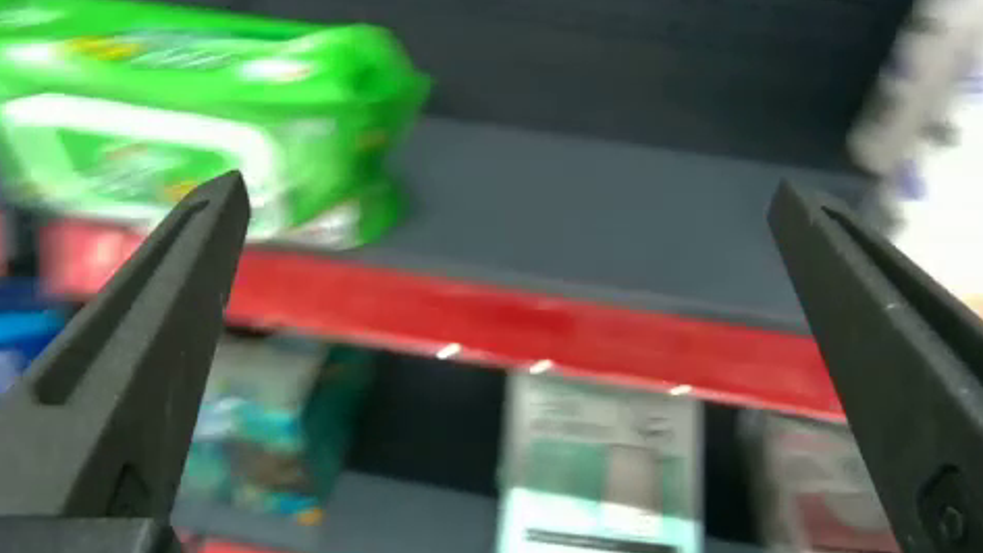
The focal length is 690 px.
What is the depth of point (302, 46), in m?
0.30
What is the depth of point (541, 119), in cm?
45.4
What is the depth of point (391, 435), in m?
0.71
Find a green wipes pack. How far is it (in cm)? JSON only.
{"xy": [163, 115], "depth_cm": 28.9}
